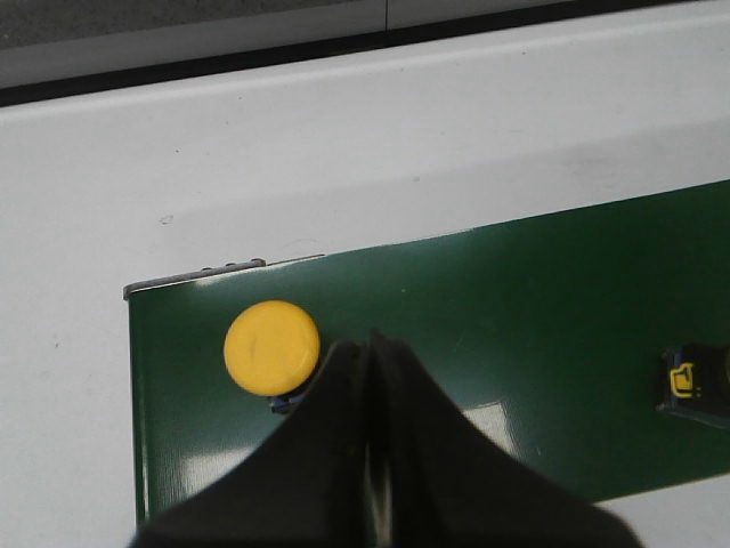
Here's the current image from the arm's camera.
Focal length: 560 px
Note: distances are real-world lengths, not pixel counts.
How far is pixel [243, 361] from pixel [132, 125]?

25.4 cm

Need depth of pixel [290, 287] from the camera.

30.8 cm

What's nearer the camera in this picture, pixel [426, 191] or pixel [243, 361]?

Pixel [243, 361]

What's the range from the camera to pixel [493, 103]?

42.5 cm

Which one's nearer, pixel [407, 355] or pixel [132, 125]?

Pixel [407, 355]

How long would a straight line from pixel [493, 103] to pixel [407, 355] be?

35.9 cm

Has pixel [324, 429] got more than 4 cm of space between it and the camera?

Yes

Estimate the true distance between pixel [426, 191] and pixel [324, 429].

33.6 cm

